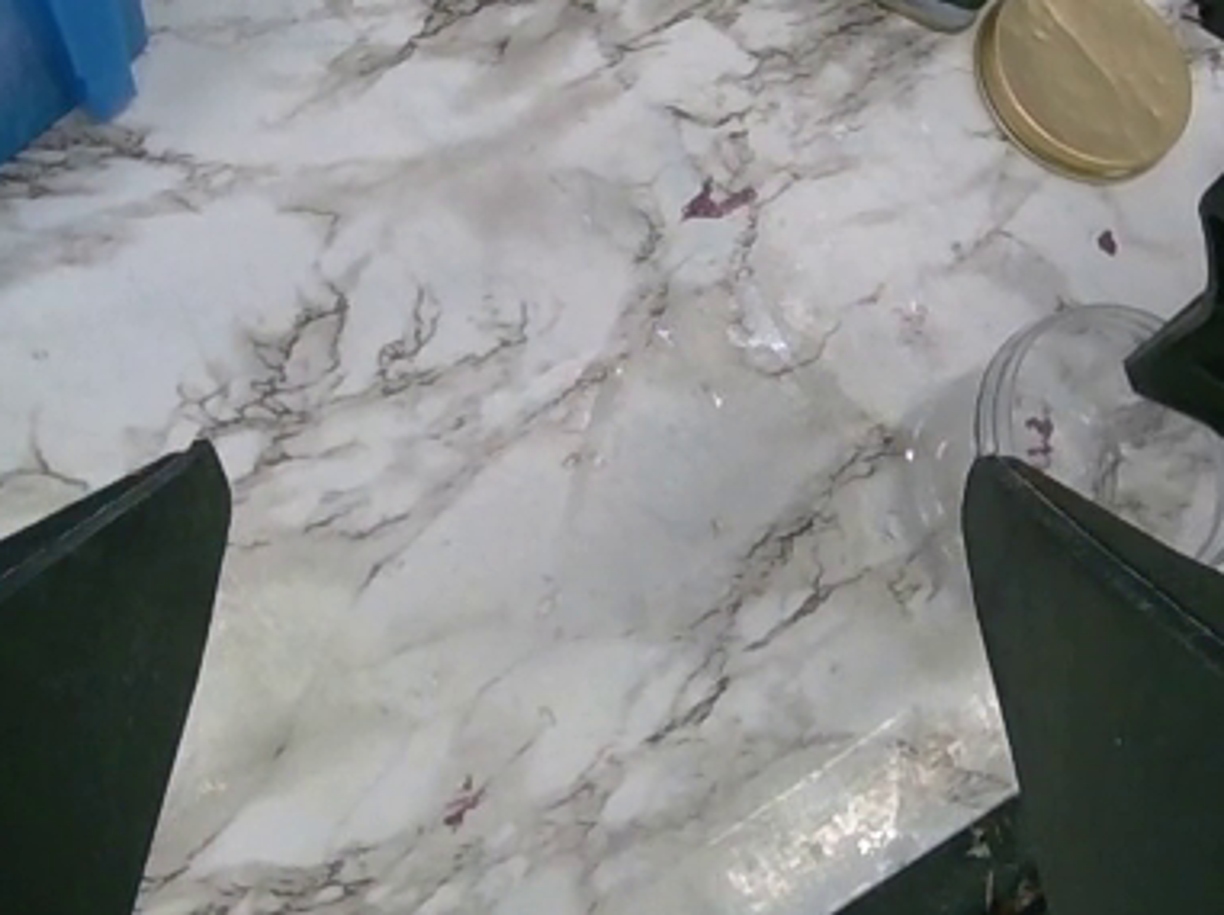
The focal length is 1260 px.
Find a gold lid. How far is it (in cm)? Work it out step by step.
Position in the image: (1077, 59)
Edge pixels: (987, 18), (1180, 133)
Size in the image = √((1180 - 987)² + (133 - 18)²) = 225 px
Actual size ≈ 8.3 cm
Distance from the camera = focal length · actual size / size in the image = 1260 · 8.3 / 225 = 46.5 cm
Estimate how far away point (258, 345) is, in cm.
37.1
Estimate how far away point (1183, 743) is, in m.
0.09
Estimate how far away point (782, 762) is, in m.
0.37
